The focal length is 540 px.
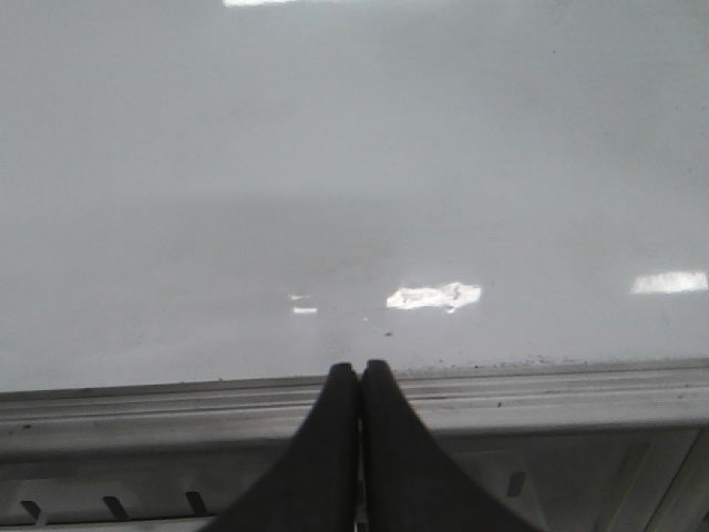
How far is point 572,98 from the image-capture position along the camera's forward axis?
0.194 m

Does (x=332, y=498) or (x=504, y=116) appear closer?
(x=332, y=498)

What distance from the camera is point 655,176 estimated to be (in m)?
0.199

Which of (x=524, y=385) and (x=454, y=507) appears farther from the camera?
(x=524, y=385)

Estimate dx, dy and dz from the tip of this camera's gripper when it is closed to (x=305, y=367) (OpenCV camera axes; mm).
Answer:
(-19, 8, 72)

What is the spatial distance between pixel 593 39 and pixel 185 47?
144mm

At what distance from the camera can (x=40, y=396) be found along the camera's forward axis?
185 millimetres

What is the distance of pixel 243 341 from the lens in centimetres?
18.8

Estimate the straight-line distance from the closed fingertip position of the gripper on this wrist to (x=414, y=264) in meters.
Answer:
0.085

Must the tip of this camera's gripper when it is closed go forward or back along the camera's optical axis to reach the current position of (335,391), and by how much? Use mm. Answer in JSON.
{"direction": "back", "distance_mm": 20}

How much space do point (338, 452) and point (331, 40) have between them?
0.155m

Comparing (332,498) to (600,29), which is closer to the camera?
(332,498)

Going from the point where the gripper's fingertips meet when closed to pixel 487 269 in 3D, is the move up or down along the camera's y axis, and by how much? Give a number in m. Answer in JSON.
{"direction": "up", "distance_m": 0.026}

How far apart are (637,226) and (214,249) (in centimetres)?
15.3

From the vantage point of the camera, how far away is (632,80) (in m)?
0.195

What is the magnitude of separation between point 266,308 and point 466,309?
0.071 meters

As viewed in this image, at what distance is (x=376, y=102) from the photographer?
0.194 meters

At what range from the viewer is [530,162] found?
0.645 feet

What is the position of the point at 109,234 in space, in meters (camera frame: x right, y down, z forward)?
(-0.088, -0.007, 0.191)

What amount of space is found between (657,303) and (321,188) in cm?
12.7

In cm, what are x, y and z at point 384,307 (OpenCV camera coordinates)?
(0.9, 1.9, 19.4)

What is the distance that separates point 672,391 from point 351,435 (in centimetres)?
15.6

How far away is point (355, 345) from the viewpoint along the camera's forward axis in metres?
0.190

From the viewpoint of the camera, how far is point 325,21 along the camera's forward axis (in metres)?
0.192

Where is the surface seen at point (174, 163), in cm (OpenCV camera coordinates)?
(-6.5, -3.2, 19.2)
